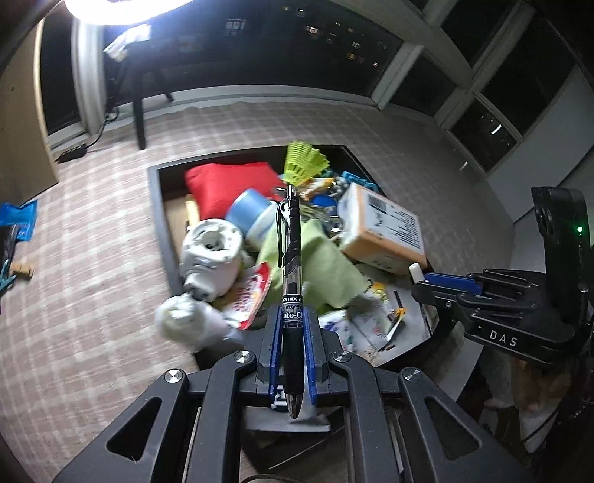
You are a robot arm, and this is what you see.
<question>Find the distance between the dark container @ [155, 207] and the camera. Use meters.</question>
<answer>0.205m.</answer>
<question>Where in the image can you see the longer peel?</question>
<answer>Not in view.</answer>
